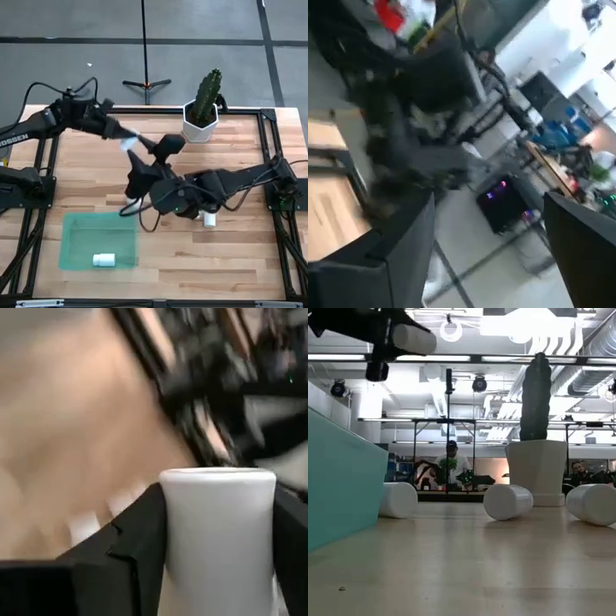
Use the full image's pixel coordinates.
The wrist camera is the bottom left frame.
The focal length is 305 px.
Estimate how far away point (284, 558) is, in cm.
8.8
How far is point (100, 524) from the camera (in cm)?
42.9
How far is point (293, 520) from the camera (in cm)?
8.1
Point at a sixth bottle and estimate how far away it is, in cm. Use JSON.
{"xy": [218, 530], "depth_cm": 8.7}
